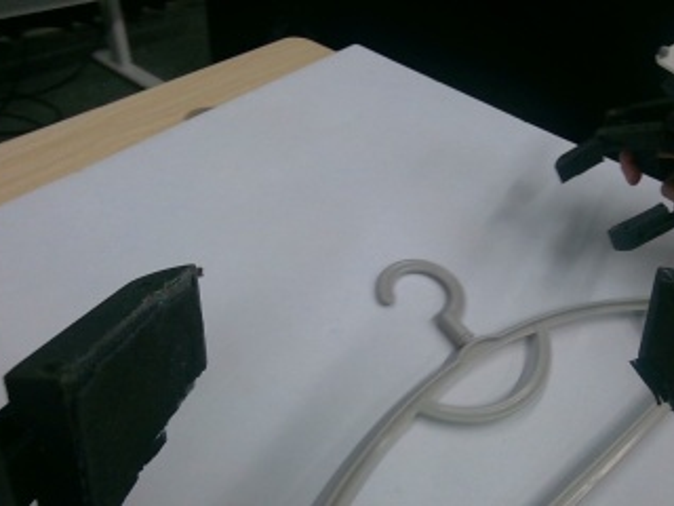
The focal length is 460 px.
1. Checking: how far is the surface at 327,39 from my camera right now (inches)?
47.6 inches.
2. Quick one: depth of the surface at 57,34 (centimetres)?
192.9 centimetres.
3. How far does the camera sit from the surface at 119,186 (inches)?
14.9 inches.
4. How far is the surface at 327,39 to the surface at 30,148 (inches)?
37.2 inches.
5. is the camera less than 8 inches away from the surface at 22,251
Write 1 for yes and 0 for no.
0
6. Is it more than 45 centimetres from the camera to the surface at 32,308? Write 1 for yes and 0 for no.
0
